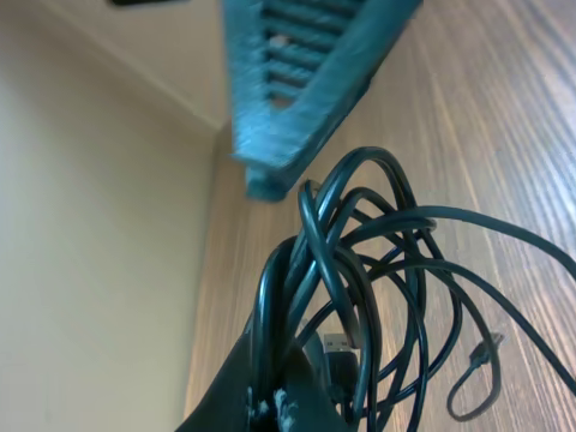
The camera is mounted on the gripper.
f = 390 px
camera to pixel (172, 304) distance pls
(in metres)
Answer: 0.696 m
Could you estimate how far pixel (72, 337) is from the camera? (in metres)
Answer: 0.551 m
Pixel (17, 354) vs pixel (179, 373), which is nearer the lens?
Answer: pixel (17, 354)
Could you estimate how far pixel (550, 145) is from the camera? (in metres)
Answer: 0.412 m
